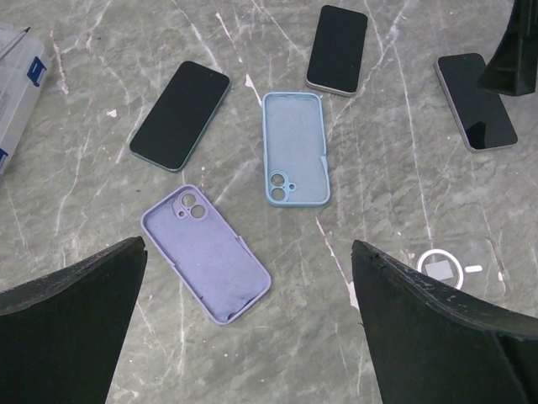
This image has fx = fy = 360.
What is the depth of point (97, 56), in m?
0.477
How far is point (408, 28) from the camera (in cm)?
52.9
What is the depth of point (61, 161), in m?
0.426
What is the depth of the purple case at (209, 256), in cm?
40.4
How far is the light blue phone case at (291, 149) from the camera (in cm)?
44.9
